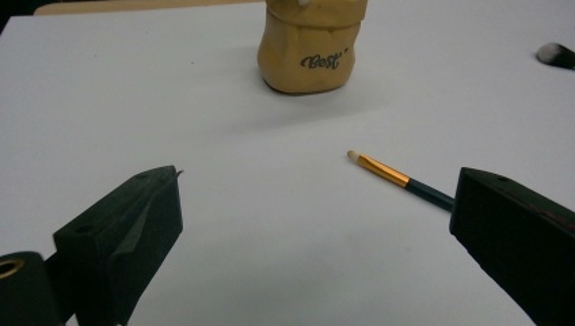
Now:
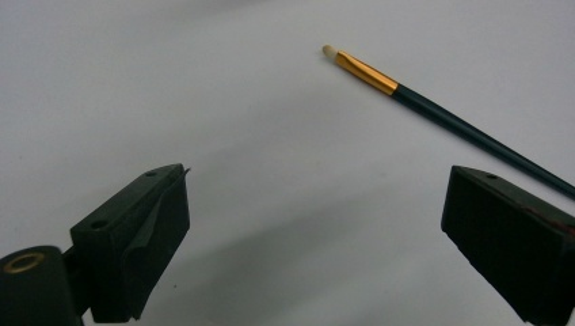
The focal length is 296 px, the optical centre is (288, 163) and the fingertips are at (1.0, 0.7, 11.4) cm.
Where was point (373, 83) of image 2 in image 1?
[389, 178]
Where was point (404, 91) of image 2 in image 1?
[416, 184]
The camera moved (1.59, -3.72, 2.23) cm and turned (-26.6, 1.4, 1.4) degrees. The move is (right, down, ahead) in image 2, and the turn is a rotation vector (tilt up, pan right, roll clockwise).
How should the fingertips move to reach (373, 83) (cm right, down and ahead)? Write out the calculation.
In image 1: (389, 178)
Lens distortion: small
Without the rotation = (389, 178) rotated by (26.6, -1.4, -1.4) degrees = (388, 31)
Parallax in y = 31 - 83 = -52 px
Pixels from centre = 31 - 163 = -132 px
Depth = (focal length * move down - pixels from centre * move ahead) / parallax = (296 * (-3.72) - (-132) * 2.23) / (-52) = (-1101.12 - (-294.36)) / (-52) = -806.76 / (-52) = 15.5 cm
Right of the camera = (x - centre x) * depth / focal length = (373 - 288) * 15.5 / 296 = 4.5 cm
Down from the camera = (y - centre y) * depth / focal length = (83 - 163) * 15.5 / 296 = -4.2 cm
Offset = (right, down, depth) - fingertips = (4.5, -4.2, 15.5) - (1.0, 0.7, 11.4) = (3.5, -4.9, 4.1) cm
If I closed now, would that point be between the fingertips? no
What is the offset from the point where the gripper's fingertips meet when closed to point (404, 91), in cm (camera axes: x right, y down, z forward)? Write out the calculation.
In image 1: (416, 184)
Lens distortion: small
Without the rotation = (416, 184) rotated by (26.6, -1.4, -1.4) degrees = (416, 37)
Parallax in y = 37 - 91 = -54 px
Pixels from centre = 37 - 163 = -126 px
Depth = (focal length * move down - pixels from centre * move ahead) / parallax = (296 * (-3.72) - (-126) * 2.23) / (-54) = (-1101.12 - (-280.98)) / (-54) = -820.14 / (-54) = 15.2 cm
Right of the camera = (x - centre x) * depth / focal length = (404 - 288) * 15.2 / 296 = 6.0 cm
Down from the camera = (y - centre y) * depth / focal length = (91 - 163) * 15.2 / 296 = -3.7 cm
Offset = (right, down, depth) - fingertips = (6.0, -3.7, 15.2) - (1.0, 0.7, 11.4) = (5.0, -4.4, 3.8) cm
If I closed now, would that point be between the fingertips? no
